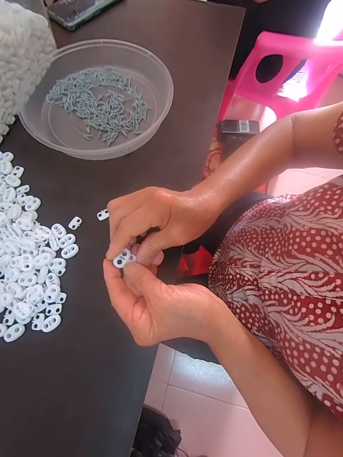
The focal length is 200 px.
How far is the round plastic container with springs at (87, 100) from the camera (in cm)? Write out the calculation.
Opposite edges: (23, 107), (170, 107)
Actual size: about 24.5 cm
Size in the image = 170 - 23 = 147 px
Distance from the camera = focal length * actual size / size in the image = 200 * 24.5 / 147 = 33.3 cm
